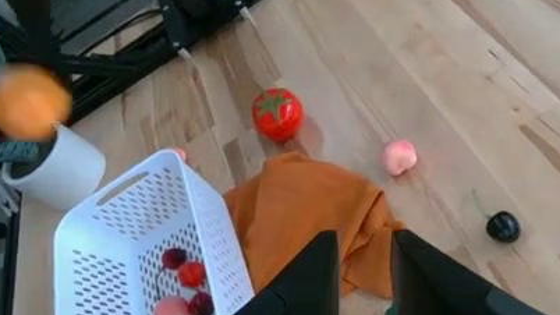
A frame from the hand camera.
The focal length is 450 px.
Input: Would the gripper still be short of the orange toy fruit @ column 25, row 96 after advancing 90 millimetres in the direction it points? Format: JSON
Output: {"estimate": true}
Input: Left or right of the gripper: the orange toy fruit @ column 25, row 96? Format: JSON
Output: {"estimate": "left"}
